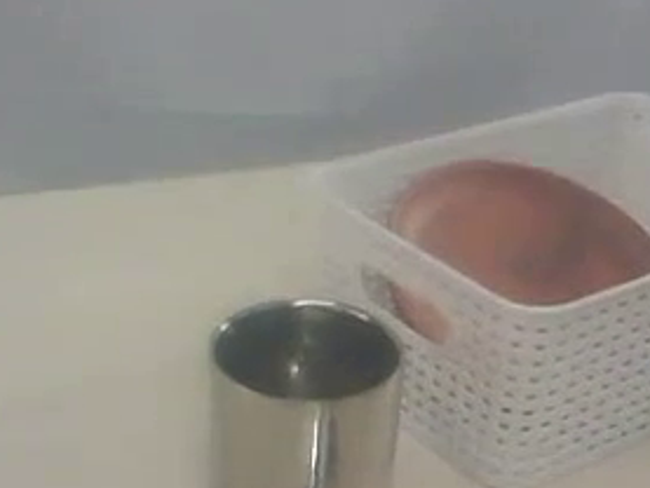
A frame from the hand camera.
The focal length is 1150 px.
Input: Tell me the distance between the camera and the spot at pixel (149, 411).
Output: From the viewpoint of this photo, the spot at pixel (149, 411) is 0.478 meters away.
Input: Please determine how far apart the spot at pixel (343, 369) and the spot at pixel (149, 411) are.
Output: Measured point to point, the spot at pixel (343, 369) and the spot at pixel (149, 411) are 0.112 meters apart.
Input: How far is the spot at pixel (212, 120) from the spot at pixel (207, 193)?
Output: Measured point to point, the spot at pixel (212, 120) and the spot at pixel (207, 193) are 0.357 meters apart.
Input: Which is farther out, the spot at pixel (19, 71) or the spot at pixel (400, 80)?
Output: As for the spot at pixel (19, 71) and the spot at pixel (400, 80), the farther away is the spot at pixel (400, 80).
Input: Between the spot at pixel (343, 369) and the spot at pixel (207, 193), how much farther out is the latter?
Output: The front-to-back separation from the spot at pixel (343, 369) back to the spot at pixel (207, 193) is 0.274 meters.
